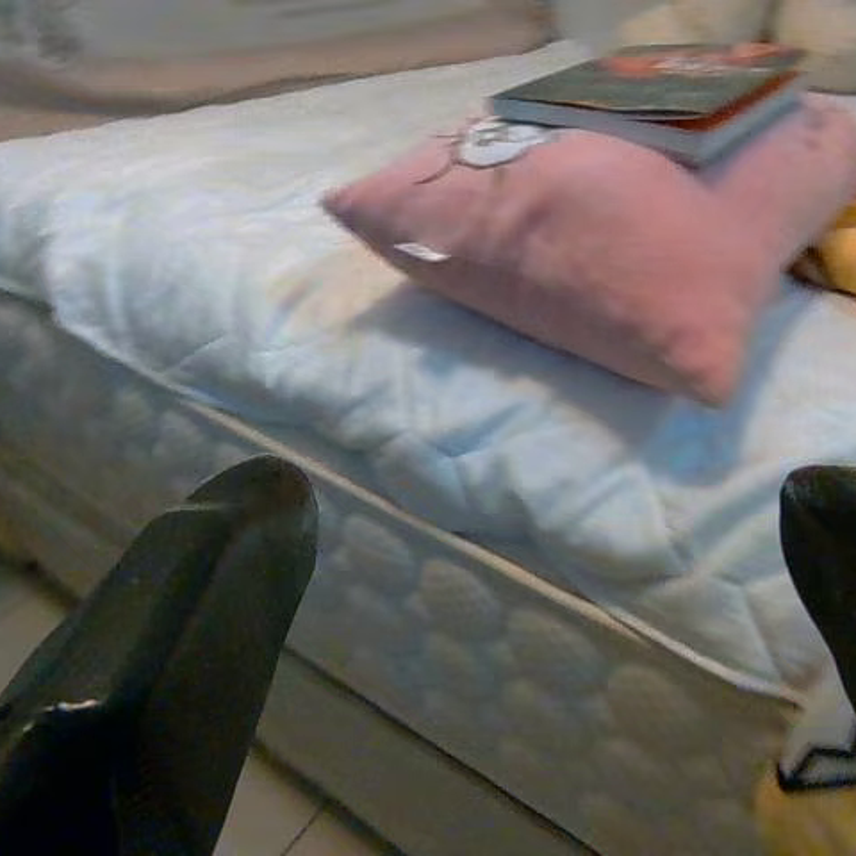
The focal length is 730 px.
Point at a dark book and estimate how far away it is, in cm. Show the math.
Pixel: (664, 81)
Edge pixels: (493, 106), (794, 106)
Size in the image = 794 − 493 = 301 px
Real size ≈ 19.2 cm
Depth = focal length × real size ÷ size in the image = 730 × 19.2 ÷ 301 = 46.6 cm
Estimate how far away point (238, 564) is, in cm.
7.3
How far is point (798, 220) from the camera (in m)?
0.413
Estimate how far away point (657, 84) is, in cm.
43.4
